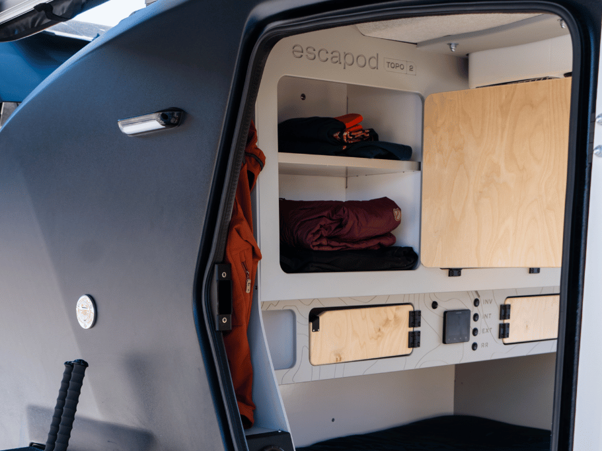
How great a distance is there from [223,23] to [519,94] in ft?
4.35

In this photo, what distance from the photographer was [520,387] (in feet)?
11.2

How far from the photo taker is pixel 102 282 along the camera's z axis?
5.89 feet

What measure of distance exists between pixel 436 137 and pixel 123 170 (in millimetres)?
1316

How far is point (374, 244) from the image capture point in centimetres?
251

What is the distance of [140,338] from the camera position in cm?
170

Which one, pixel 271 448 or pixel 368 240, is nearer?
pixel 271 448

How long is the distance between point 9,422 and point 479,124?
213cm

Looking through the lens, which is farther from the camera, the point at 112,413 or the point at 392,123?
the point at 392,123

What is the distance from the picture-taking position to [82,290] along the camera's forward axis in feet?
6.11

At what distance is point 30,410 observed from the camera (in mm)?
2119

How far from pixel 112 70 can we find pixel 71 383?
932mm

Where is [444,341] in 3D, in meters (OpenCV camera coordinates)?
(0.63, 0.51, 2.65)

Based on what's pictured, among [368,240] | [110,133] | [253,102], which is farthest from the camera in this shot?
[368,240]

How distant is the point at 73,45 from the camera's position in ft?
10.3

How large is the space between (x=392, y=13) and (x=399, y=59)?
4.28 feet

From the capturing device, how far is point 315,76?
2.27 metres

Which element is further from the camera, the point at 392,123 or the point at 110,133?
the point at 392,123

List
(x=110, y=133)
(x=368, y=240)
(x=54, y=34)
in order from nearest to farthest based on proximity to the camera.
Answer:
(x=110, y=133) < (x=368, y=240) < (x=54, y=34)

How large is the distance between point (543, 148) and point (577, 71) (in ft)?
4.87

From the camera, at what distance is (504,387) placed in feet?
11.4

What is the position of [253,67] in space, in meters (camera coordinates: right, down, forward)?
(-0.12, -0.40, 1.53)

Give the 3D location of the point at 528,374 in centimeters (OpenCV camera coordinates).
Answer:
(129, 84, 339)
